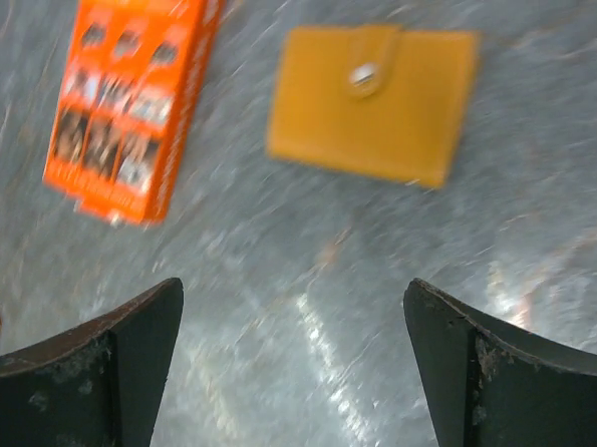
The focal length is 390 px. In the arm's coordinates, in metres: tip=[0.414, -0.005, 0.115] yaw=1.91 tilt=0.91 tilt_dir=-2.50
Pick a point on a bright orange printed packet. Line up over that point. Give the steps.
Bright orange printed packet: at (128, 105)
Where the gripper would land: (350, 266)
Gap right in the image ≈ -0.144 m
Gap up in the image ≈ 0.107 m
Image right, in the arm's axes = (cos(yaw), sin(yaw)) = (cos(1.91), sin(1.91)) = (-0.333, 0.943)
Image up, in the arm's axes = (-sin(yaw), cos(yaw)) = (-0.943, -0.333)
Move = gap right * image right + gap up * image up = -0.144 * (-0.333, 0.943) + 0.107 * (-0.943, -0.333) = (-0.053, -0.171) m
Target = tip + move = (0.414, -0.005) + (-0.053, -0.171) = (0.361, -0.176) m
Length of the move = sqrt((-0.053)^2 + (-0.171)^2) = 0.179 m
Lined up before moving (within 0.02 m)? 0.179 >= 0.02, so no
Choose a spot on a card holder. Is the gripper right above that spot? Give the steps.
Card holder: at (372, 100)
Where the gripper would land: (350, 266)
Gap right in the image ≈ 0.019 m
Gap up in the image ≈ 0.092 m
Image right, in the arm's axes = (cos(yaw), sin(yaw)) = (cos(1.91), sin(1.91)) = (-0.333, 0.943)
Image up, in the arm's axes = (-sin(yaw), cos(yaw)) = (-0.943, -0.333)
Move = gap right * image right + gap up * image up = 0.019 * (-0.333, 0.943) + 0.092 * (-0.943, -0.333) = (-0.093, -0.013) m
Target = tip + move = (0.414, -0.005) + (-0.093, -0.013) = (0.321, -0.018) m
Length of the move = sqrt((-0.093)^2 + (-0.013)^2) = 0.094 m
Lined up (within 0.02 m)? 0.094 >= 0.02, so no
